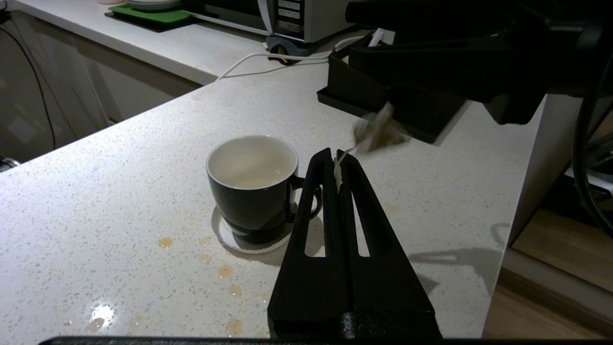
Camera-to-point at (74, 199) range? Answer in a sentence.
Answer:
I'd say 393 millimetres.
Camera-to-point at (119, 74) range? Answer in a sentence.
Answer:
I'd say 1017 millimetres.
Camera-to-point at (515, 137) range? Answer in a sentence.
Answer:
I'd say 538 millimetres.
Camera-to-point at (274, 222) range? Answer in a sentence.
Answer:
I'd say 328 millimetres.
